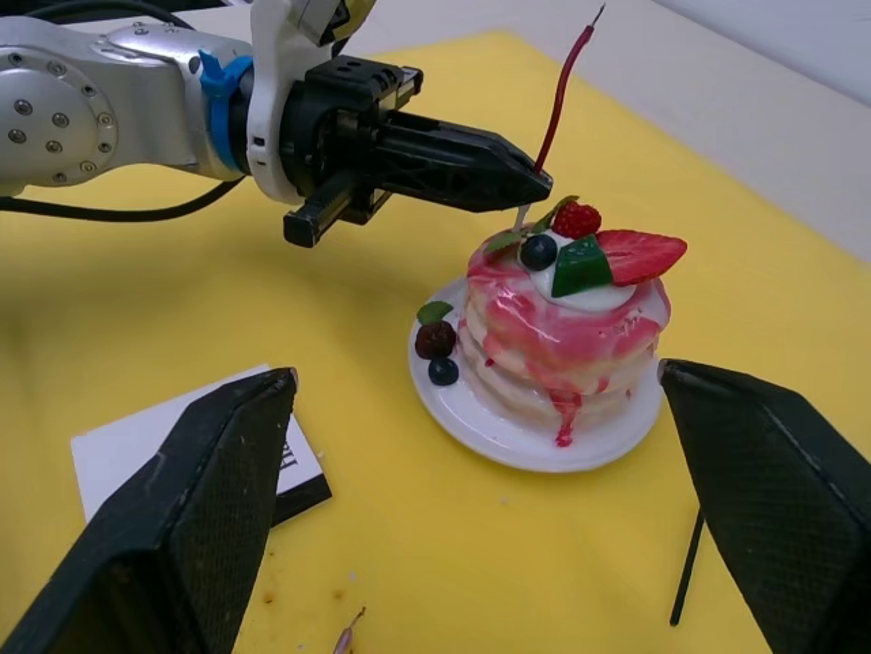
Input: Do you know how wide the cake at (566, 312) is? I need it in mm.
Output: 81mm
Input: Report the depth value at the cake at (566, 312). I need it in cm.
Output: 19.9cm
